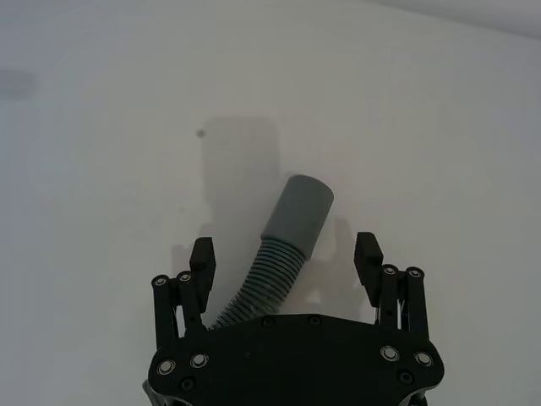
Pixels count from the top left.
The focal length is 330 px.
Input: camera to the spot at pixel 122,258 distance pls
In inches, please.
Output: 7.4
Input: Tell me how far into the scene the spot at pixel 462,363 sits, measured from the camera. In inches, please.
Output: 6.7
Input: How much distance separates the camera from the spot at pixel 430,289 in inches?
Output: 7.1
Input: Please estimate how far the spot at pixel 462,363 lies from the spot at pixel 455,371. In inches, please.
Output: 0.2
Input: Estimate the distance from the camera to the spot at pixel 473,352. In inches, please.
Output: 6.7
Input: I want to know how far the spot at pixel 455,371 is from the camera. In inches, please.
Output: 6.6
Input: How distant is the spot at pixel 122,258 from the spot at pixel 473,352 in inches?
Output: 7.7
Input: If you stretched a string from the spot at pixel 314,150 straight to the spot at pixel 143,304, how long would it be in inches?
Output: 5.2
